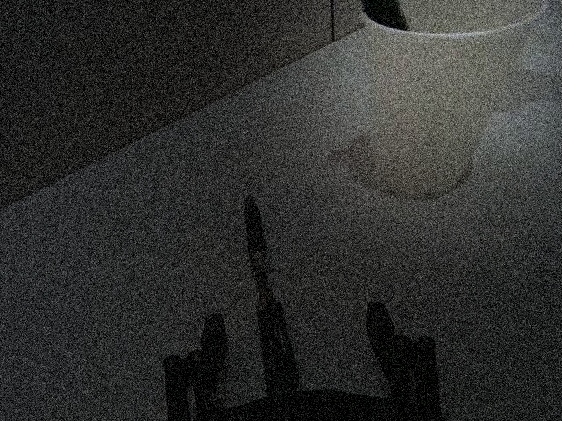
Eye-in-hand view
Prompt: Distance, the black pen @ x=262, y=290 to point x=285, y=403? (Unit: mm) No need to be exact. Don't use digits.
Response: eighty-three millimetres

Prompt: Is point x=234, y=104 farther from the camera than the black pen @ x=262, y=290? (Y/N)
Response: Y

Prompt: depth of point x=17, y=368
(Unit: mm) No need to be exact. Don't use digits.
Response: one hundred ninety-five millimetres

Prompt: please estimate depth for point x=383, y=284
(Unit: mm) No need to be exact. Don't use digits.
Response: two hundred nine millimetres

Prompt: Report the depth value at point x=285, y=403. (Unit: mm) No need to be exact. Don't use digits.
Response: one hundred twenty-seven millimetres

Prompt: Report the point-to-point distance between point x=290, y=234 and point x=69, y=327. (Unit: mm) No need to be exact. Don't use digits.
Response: one hundred fifty-one millimetres

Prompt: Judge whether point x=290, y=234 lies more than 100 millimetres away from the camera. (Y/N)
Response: Y

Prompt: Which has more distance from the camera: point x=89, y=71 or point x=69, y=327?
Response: point x=89, y=71

